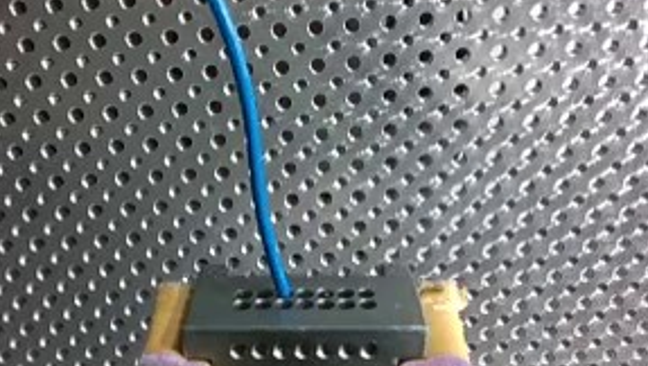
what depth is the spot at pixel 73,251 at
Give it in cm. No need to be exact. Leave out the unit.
42
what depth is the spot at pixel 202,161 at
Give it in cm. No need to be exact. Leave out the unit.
40
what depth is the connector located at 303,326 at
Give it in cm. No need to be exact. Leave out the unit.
11
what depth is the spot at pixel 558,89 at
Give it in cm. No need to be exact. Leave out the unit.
39
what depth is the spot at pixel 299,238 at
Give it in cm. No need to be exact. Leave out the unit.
42
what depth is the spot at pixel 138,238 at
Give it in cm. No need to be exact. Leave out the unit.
42
